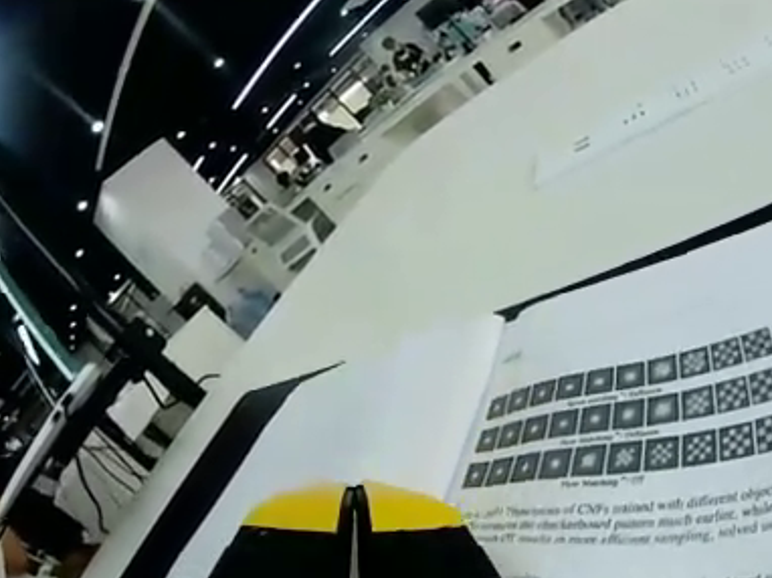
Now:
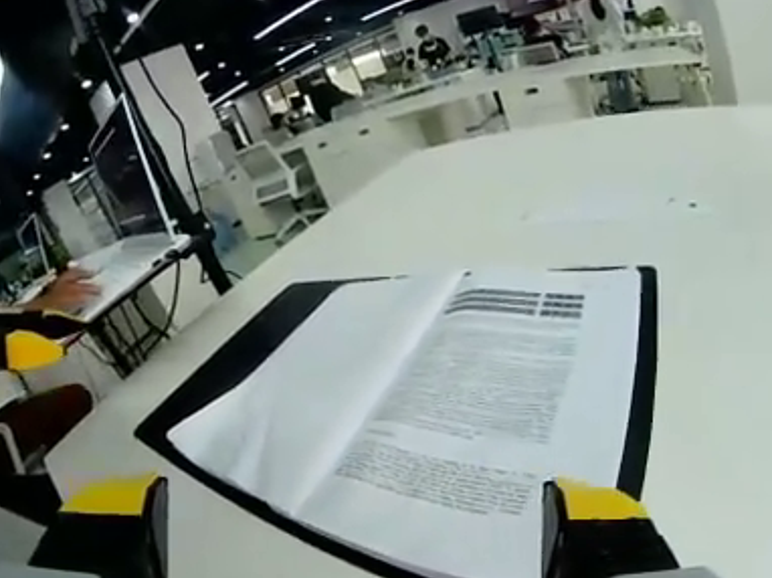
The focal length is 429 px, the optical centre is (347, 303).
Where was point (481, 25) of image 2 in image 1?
[443, 14]
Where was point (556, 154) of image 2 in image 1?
[579, 61]
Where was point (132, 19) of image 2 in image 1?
[98, 128]
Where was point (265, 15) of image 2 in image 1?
[233, 82]
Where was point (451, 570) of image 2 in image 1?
out of view
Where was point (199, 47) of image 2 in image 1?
[181, 135]
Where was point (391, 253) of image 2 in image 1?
[373, 302]
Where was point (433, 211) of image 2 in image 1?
[432, 204]
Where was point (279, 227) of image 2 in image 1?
hidden
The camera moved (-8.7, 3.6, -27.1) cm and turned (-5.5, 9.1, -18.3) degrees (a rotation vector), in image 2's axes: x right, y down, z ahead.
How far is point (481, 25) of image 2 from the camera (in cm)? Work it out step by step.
In image 1: (443, 14)
Lens distortion: too large to triangulate
Depth ~ 461.9 cm
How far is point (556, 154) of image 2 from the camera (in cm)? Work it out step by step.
In image 1: (579, 61)
Lens distortion: too large to triangulate
Depth ~ 69.8 cm
